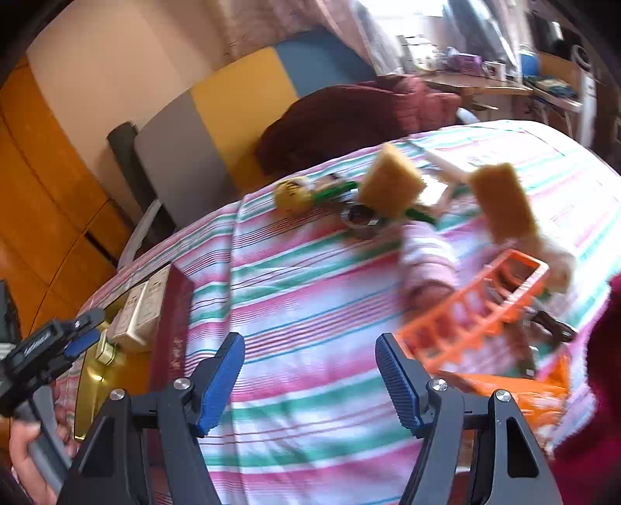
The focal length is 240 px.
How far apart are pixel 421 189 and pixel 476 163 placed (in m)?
0.19

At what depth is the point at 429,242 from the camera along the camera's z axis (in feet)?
0.63

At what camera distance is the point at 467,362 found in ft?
0.49

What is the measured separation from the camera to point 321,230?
12.17 inches

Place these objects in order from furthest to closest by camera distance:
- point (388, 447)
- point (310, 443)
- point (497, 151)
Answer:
point (497, 151), point (310, 443), point (388, 447)

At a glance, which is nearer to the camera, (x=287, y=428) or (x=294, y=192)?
(x=287, y=428)

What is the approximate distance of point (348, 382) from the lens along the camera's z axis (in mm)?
178

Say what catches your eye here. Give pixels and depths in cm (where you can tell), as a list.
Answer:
- gold tray [93, 373]
- orange basket [477, 311]: 16.5 cm
- striped cloth [303, 272]: 27.3 cm
- yellow toy [293, 192]: 31.0 cm

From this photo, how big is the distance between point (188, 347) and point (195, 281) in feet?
0.38

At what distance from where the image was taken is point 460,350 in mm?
128

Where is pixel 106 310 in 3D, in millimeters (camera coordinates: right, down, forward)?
(-409, 78, 348)

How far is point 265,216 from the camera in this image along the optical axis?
377mm

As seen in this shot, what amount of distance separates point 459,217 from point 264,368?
0.28m

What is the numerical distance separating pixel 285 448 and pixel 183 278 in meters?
0.27

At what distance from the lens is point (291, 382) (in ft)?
0.64

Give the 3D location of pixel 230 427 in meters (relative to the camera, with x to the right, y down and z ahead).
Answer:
(-0.075, 0.147, 0.182)

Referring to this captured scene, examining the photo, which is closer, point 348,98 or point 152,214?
point 348,98

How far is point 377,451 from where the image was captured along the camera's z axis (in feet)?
0.44
